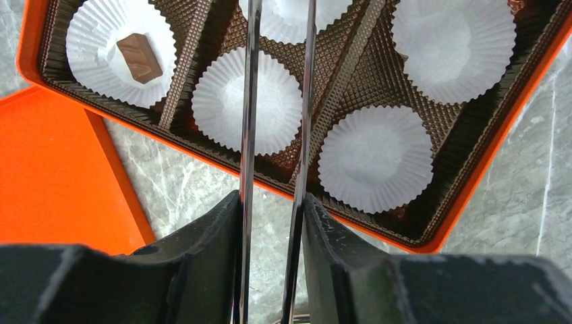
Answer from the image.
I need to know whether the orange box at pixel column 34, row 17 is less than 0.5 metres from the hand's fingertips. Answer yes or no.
yes

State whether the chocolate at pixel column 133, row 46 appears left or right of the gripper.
left

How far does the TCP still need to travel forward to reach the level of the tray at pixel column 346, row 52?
0.093 metres

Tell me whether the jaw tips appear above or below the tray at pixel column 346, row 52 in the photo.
below

